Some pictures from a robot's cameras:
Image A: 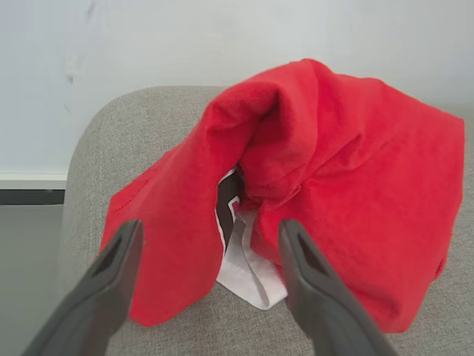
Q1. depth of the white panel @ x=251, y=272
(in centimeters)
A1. 19.2

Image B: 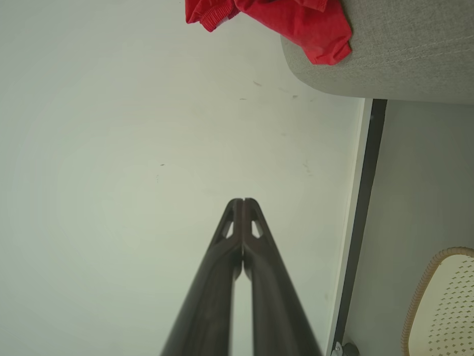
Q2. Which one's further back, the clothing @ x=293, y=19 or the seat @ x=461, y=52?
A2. clothing

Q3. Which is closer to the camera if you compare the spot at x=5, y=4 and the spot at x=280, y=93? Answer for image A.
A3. spot at x=280, y=93

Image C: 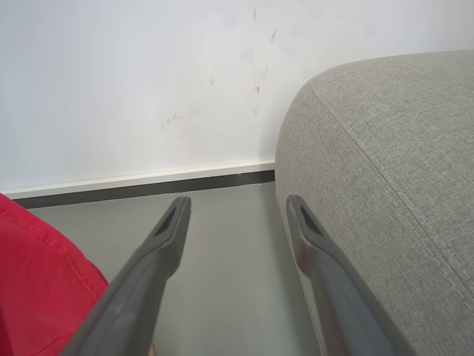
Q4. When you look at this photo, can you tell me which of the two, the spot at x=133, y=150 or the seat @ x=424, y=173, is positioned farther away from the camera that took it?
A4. spot at x=133, y=150

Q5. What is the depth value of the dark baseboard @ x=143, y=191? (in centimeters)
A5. 62.4

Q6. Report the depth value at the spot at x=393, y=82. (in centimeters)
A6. 24.3

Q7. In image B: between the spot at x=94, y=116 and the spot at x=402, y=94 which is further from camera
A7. spot at x=94, y=116

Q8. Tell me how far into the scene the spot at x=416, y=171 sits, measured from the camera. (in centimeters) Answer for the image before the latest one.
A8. 54.0

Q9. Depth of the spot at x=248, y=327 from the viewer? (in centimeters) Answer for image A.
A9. 17.0

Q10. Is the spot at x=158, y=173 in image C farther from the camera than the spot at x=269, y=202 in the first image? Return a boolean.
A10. True

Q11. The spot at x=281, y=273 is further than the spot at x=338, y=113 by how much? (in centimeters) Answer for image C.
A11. 20.1

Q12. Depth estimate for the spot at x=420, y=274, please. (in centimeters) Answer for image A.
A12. 16.2

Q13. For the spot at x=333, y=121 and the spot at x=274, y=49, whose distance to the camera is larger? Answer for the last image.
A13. spot at x=274, y=49

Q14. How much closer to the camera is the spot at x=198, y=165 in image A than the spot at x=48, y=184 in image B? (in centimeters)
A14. 49.6

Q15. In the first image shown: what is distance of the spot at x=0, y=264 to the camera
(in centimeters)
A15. 49.0

